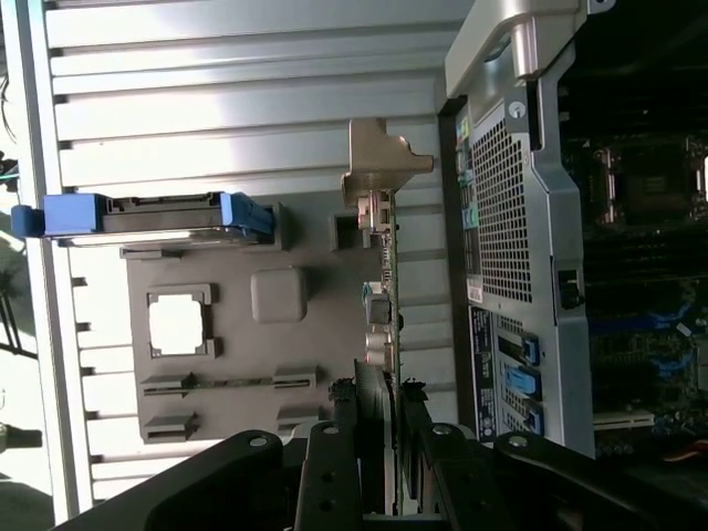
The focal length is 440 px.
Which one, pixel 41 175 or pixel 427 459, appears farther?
pixel 41 175

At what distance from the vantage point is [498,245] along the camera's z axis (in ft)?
0.95

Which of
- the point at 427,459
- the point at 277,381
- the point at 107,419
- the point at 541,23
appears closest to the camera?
the point at 427,459

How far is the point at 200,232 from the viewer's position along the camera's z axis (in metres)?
0.23

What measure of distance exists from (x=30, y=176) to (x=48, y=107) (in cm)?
6.2

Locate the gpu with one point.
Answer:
(382, 289)

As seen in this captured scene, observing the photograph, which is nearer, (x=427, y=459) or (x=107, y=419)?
(x=427, y=459)

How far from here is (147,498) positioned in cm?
7.8

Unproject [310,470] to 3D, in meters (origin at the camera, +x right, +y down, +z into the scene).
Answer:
(-0.009, 0.041, 0.088)

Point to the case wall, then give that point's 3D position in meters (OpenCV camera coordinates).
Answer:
(521,232), at (0.098, -0.022, 0.252)

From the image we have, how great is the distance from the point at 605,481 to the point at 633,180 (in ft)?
1.17

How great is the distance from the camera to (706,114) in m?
0.36

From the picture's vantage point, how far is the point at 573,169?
0.36 metres

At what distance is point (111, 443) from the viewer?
0.39 meters

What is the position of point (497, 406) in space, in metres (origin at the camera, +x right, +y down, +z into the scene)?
(0.124, 0.116, 0.372)

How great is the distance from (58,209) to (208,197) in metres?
0.08

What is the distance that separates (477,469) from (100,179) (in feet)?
1.32

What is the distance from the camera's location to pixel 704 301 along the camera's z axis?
0.37m

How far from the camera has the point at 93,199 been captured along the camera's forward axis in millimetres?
221
